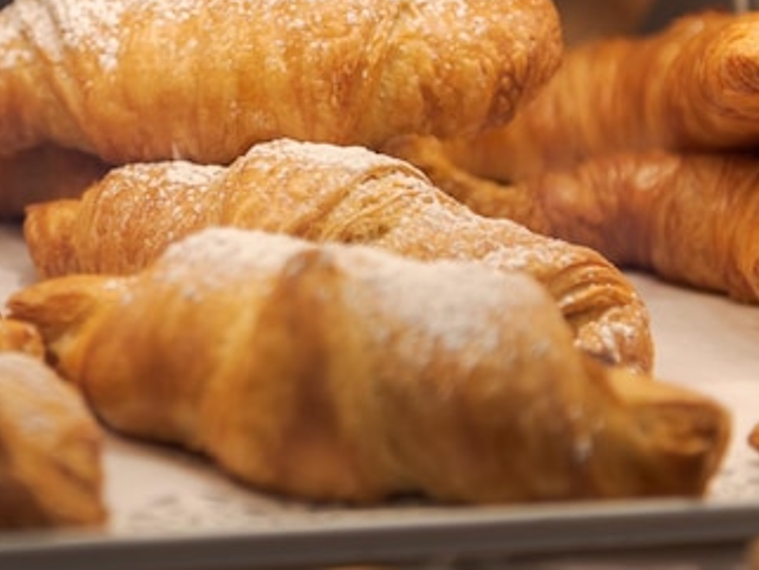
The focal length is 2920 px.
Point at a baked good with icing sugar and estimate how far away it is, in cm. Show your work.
Pixel: (370, 379)
Opposite edges: (15, 308), (724, 443)
Size in pixels = √((724 - 15)² + (443 - 308)²) = 722 px
True size ≈ 15.5 cm
Distance from the camera = focal length · true size / size in pixels = 2920 · 15.5 / 722 = 62.7 cm
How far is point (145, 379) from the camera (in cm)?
65.6
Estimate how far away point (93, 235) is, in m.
0.77
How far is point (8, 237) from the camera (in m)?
0.86
